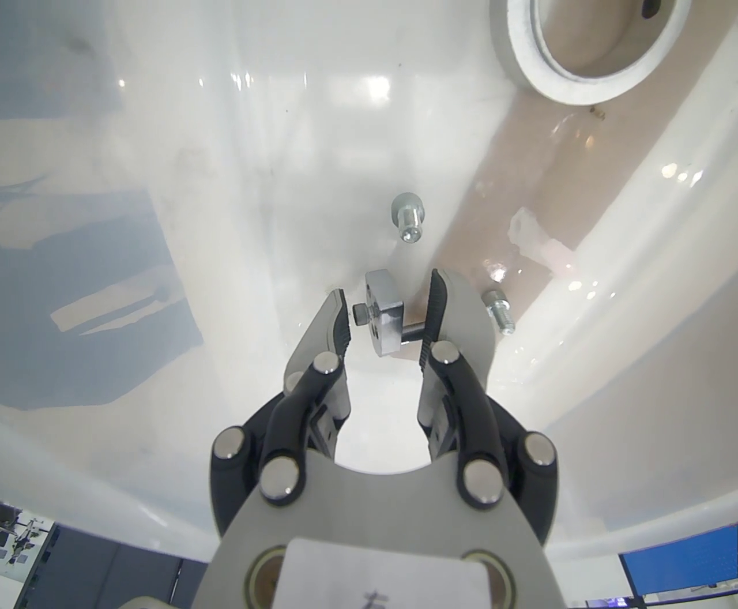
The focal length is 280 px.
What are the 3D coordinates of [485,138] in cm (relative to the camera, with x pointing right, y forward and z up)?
(3.5, 9.5, 5.1)

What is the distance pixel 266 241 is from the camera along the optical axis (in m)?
0.117

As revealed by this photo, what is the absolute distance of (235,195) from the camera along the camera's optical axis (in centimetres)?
10.2

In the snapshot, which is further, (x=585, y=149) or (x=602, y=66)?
(x=585, y=149)

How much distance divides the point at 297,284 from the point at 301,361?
0.051 m

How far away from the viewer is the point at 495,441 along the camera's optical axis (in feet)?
0.212

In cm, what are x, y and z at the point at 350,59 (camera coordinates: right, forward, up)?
(-1.0, 7.8, 6.7)

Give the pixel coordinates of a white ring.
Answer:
[576, 52]

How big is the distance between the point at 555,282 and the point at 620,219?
0.038 m

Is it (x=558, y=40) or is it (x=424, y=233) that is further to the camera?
(x=424, y=233)

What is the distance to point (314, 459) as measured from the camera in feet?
0.202

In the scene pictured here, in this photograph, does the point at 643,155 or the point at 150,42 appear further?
the point at 643,155

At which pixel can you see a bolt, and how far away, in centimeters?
[407,215], 10.1 centimeters

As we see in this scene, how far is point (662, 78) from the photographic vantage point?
0.273 feet

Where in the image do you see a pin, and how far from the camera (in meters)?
(414, 333), 0.126 meters

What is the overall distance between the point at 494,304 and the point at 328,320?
0.272 ft

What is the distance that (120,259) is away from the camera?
11.7 cm

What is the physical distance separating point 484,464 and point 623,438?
21.4cm

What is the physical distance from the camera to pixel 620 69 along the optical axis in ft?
0.235

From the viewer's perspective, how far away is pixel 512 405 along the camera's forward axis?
0.755 feet
